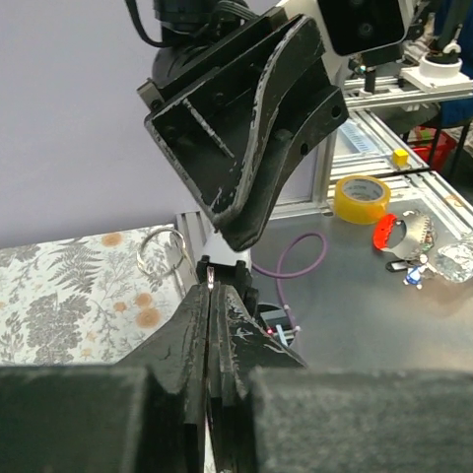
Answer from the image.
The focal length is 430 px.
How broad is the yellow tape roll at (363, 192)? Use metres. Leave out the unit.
0.10
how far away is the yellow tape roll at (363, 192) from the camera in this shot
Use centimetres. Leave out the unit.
87
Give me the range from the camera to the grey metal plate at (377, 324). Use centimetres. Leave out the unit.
64
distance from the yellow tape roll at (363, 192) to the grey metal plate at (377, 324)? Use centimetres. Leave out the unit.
32
